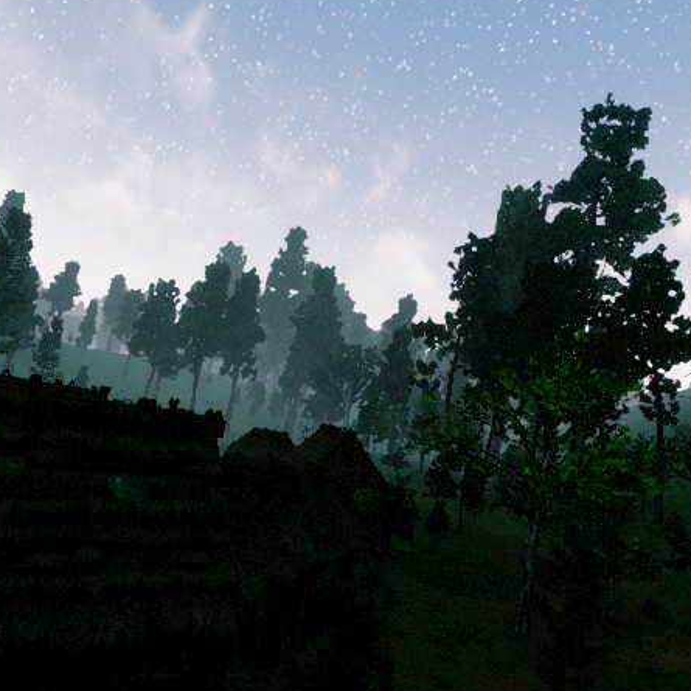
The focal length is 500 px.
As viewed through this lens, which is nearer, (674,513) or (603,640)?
(603,640)

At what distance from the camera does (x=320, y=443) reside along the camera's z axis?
4721 centimetres

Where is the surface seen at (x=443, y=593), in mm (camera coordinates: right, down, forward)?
(5432, 13872, 26602)

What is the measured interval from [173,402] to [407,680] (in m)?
13.0

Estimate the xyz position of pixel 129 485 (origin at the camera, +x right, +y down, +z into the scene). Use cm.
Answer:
(-546, 359, 1247)

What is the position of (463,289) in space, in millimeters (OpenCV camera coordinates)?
(17162, -7756, 72433)

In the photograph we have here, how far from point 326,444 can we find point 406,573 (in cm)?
1730

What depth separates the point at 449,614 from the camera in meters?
24.2

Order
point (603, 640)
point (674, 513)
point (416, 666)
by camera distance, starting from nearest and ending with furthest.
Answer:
point (416, 666) → point (603, 640) → point (674, 513)

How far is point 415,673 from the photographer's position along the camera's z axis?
18.0 metres

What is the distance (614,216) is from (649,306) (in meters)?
25.5

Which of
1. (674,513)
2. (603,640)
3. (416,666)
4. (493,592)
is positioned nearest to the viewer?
(416,666)

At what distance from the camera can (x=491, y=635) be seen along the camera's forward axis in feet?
73.1

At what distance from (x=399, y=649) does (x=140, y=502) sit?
1371 centimetres

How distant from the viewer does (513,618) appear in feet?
80.7

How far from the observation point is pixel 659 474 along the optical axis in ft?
167

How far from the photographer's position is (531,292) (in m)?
60.4

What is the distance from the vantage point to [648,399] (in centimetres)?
5114

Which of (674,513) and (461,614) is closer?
(461,614)

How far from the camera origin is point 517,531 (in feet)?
160

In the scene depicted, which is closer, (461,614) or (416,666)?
(416,666)

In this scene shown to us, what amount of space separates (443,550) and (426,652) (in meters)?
16.1

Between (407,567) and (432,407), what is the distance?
4825cm
